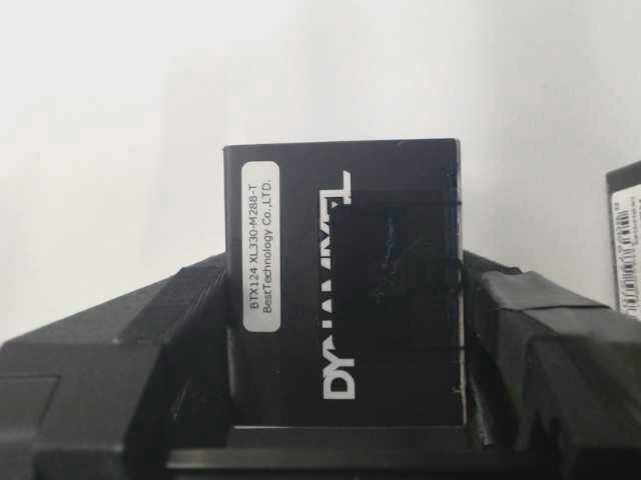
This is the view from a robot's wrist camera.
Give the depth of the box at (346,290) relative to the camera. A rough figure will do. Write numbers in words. Fourteen centimetres.
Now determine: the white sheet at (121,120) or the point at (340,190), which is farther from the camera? The white sheet at (121,120).
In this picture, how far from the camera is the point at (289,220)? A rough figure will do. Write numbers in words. Fourteen centimetres.
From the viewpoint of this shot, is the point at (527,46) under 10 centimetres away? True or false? False.
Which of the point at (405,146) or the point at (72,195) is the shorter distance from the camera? The point at (405,146).
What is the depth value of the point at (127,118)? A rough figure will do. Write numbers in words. Nineteen centimetres.
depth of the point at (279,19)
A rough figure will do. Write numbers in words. Twenty centimetres.
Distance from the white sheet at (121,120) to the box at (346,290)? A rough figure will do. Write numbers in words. Ten centimetres.
